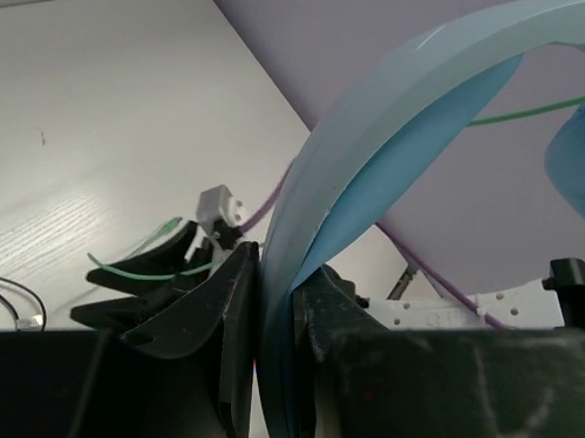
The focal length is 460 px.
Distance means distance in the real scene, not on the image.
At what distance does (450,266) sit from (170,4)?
711 mm

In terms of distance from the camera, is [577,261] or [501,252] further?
[501,252]

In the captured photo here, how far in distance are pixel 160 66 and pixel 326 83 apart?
0.30 m

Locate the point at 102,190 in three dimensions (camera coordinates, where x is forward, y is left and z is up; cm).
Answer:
(58.9, 24.5, 3.7)

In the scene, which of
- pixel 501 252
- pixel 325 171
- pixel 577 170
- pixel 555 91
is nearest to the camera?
pixel 325 171

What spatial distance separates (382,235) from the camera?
0.91m

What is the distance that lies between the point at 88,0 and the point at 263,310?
0.74 meters

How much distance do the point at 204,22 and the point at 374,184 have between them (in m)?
0.82

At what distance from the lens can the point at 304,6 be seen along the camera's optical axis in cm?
79.7

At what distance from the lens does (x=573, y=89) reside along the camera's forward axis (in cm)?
64.5

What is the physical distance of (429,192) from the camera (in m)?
0.84

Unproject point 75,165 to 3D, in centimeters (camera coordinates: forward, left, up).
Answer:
(57.8, 27.5, 6.8)

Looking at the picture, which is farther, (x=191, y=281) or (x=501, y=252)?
(x=501, y=252)

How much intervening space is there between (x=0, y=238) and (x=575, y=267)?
0.57 metres

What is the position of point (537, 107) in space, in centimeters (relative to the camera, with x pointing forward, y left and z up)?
(67.9, -36.9, 16.8)

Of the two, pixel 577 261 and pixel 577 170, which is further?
pixel 577 261

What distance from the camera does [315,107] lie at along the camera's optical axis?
88.2cm

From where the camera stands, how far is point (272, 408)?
120mm

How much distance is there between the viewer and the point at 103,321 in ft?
1.33

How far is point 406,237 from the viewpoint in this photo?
91.2cm

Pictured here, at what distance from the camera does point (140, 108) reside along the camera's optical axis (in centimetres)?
67.1

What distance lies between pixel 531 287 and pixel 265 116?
55.9cm

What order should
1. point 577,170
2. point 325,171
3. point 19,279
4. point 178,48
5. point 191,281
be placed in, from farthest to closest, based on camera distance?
1. point 178,48
2. point 19,279
3. point 191,281
4. point 577,170
5. point 325,171
